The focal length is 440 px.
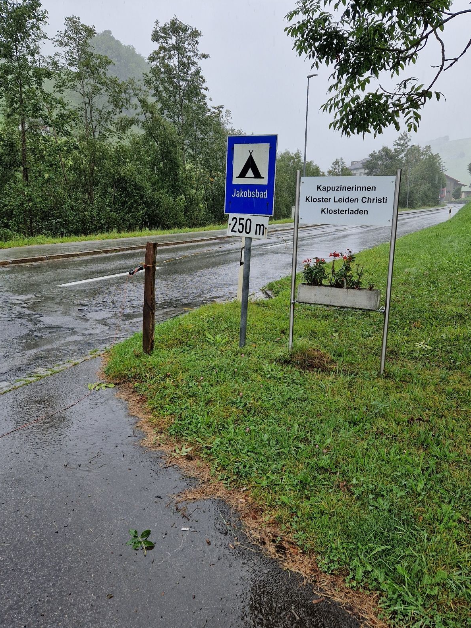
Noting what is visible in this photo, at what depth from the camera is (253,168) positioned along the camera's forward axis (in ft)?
16.1

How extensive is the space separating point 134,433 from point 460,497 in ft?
8.10

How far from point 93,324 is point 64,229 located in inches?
709

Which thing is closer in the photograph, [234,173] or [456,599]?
[456,599]

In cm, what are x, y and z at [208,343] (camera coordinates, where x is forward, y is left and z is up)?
(573, 34, -37)

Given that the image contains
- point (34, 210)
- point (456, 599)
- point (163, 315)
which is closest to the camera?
point (456, 599)

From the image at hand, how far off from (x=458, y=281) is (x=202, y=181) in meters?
28.8

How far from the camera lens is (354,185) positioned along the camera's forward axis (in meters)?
4.53

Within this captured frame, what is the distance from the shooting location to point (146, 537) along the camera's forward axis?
102 inches

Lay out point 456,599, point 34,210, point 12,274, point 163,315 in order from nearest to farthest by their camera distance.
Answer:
point 456,599
point 163,315
point 12,274
point 34,210

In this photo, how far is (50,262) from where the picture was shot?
1345 cm

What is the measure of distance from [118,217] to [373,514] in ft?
83.8

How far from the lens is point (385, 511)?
2699 millimetres

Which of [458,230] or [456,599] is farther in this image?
[458,230]

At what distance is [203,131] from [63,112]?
1898 centimetres

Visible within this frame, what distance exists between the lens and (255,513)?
9.15 feet

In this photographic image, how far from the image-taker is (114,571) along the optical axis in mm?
2343

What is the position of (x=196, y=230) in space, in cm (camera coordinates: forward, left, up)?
(2663, 235, 508)

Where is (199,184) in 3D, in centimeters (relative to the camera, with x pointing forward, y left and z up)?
(3349, 269, 989)

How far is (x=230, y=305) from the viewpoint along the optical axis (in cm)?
774

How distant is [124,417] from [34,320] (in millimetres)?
3855

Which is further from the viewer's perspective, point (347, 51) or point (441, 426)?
point (347, 51)

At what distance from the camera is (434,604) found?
6.94ft
